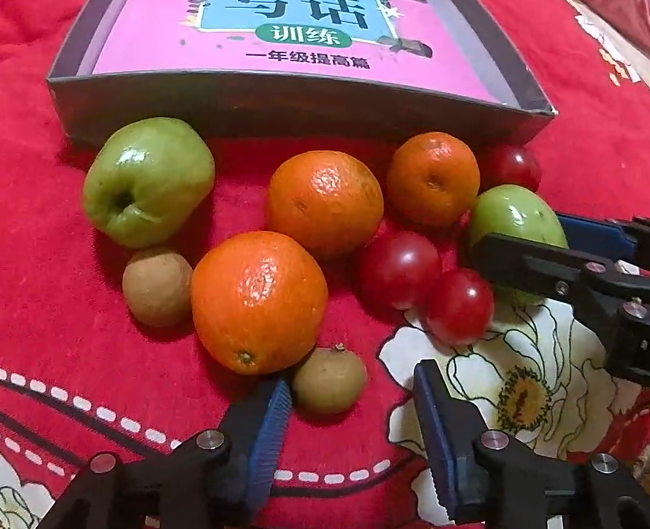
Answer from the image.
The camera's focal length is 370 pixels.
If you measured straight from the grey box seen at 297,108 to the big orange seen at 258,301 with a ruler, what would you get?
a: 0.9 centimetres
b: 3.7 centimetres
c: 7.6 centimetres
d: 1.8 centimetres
c
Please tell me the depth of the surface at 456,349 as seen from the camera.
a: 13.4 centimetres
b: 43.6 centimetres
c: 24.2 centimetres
a
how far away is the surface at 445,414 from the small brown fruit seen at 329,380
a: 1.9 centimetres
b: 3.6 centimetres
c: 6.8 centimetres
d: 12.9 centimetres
b
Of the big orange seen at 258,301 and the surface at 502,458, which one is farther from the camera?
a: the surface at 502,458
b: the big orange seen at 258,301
b
